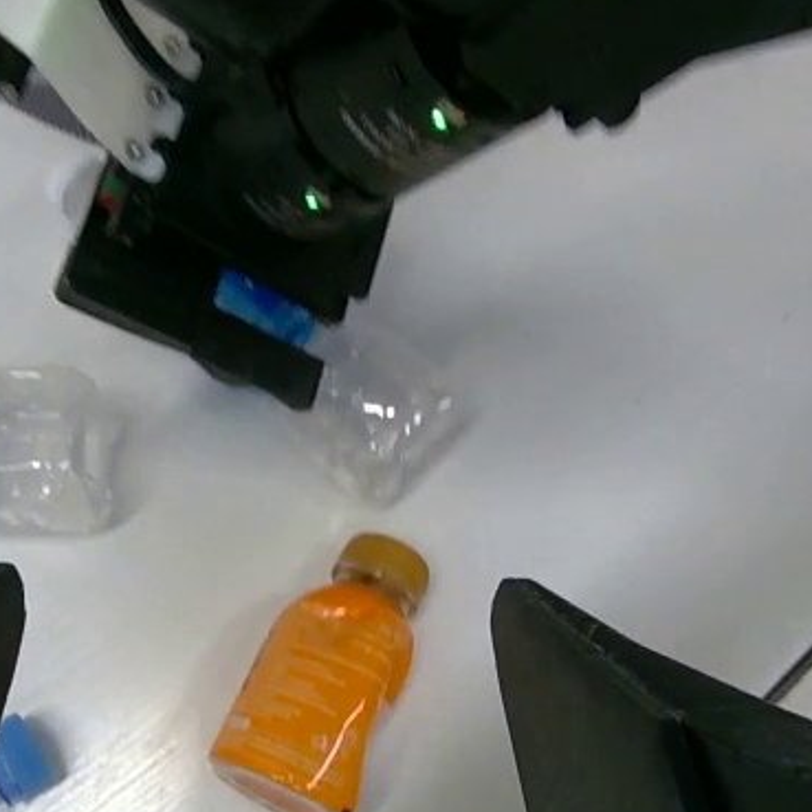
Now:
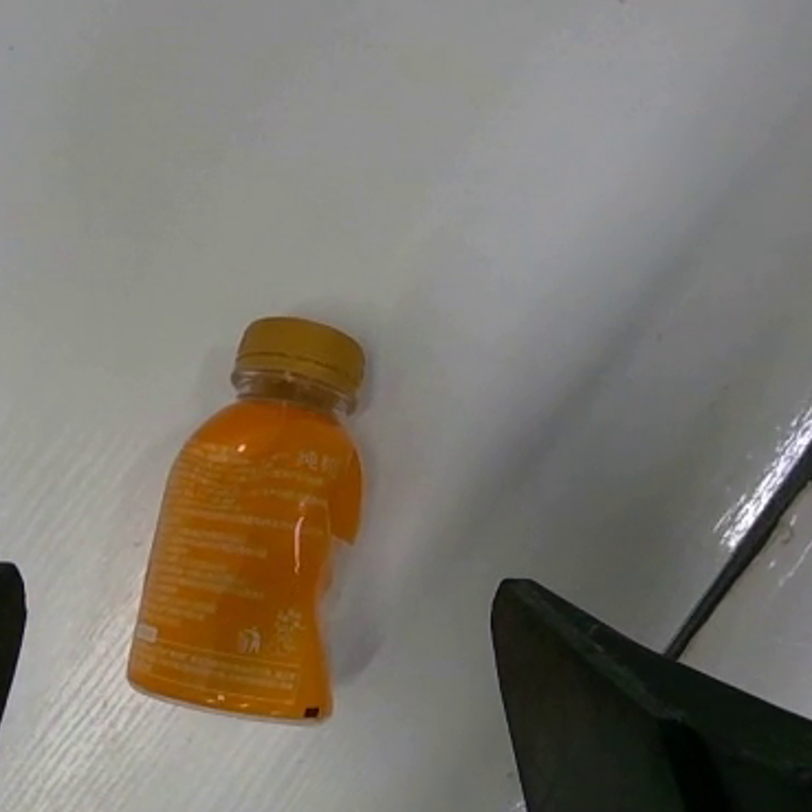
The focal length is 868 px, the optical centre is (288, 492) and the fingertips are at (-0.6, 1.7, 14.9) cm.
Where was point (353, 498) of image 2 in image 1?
[403, 672]
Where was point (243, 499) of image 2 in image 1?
[336, 644]
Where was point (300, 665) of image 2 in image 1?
[347, 774]
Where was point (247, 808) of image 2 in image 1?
out of view
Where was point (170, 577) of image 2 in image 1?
[268, 685]
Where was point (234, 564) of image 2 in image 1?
[320, 686]
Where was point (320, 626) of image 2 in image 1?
[364, 753]
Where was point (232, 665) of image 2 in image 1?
[302, 756]
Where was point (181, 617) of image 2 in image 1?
[272, 714]
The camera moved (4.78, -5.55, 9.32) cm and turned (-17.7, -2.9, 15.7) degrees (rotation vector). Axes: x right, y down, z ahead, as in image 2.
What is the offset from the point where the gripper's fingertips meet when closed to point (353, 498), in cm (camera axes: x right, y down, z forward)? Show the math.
In image 1: (403, 672)
Lens distortion: small
Corrected for the turn = (403, 672) rotated by (17.7, 2.9, -15.7) degrees = (454, 361)
Parallax in y = 361 - 498 = -137 px
Pixels from centre = 361 - 492 = -131 px
Depth = (focal length * move down - pixels from centre * move ahead) / parallax = (868 * (-5.55) - (-131) * 9.32) / (-137) = (-4817.4 - (-1220.92)) / (-137) = -3596.48 / (-137) = 26.3 cm
Right of the camera = (x - centre x) * depth / focal length = (353 - 288) * 26.3 / 868 = 2.0 cm
Down from the camera = (y - centre y) * depth / focal length = (498 - 492) * 26.3 / 868 = 0.2 cm
From the fingertips = (right, down, depth) - fingertips = (2.0, 0.2, 26.3) - (-0.6, 1.7, 14.9) = (2.6, -1.5, 11.4) cm
Would closing now pinch that exact spot? no
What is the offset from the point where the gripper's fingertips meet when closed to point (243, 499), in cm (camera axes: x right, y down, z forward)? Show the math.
In image 1: (336, 644)
Lens distortion: small
Corrected for the turn = (336, 644) rotated by (17.7, 2.9, -15.7) degrees = (382, 352)
Parallax in y = 352 - 499 = -147 px
Pixels from centre = 352 - 492 = -140 px
Depth = (focal length * move down - pixels from centre * move ahead) / parallax = (868 * (-5.55) - (-140) * 9.32) / (-147) = (-4817.4 - (-1304.8)) / (-147) = -3512.6 / (-147) = 23.9 cm
Right of the camera = (x - centre x) * depth / focal length = (243 - 288) * 23.9 / 868 = -1.2 cm
Down from the camera = (y - centre y) * depth / focal length = (499 - 492) * 23.9 / 868 = 0.2 cm
From the fingertips = (right, down, depth) - fingertips = (-1.2, 0.2, 23.9) - (-0.6, 1.7, 14.9) = (-0.6, -1.5, 9.0) cm
Would closing now pinch that exact spot? no
